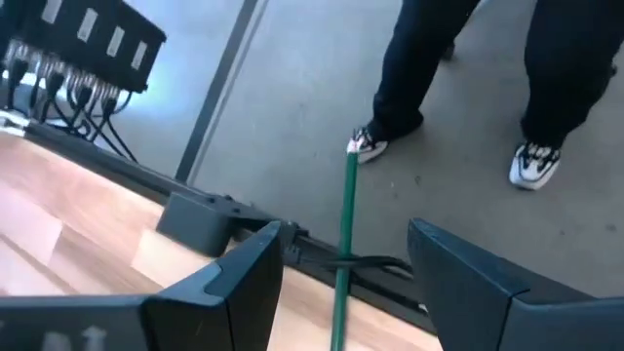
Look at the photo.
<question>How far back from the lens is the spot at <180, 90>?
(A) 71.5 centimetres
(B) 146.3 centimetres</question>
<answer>(B)</answer>
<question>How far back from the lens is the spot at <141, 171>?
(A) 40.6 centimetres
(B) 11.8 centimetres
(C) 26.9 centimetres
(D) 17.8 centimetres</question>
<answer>(C)</answer>
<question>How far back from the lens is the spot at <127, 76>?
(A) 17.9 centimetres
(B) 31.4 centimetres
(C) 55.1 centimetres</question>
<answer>(C)</answer>
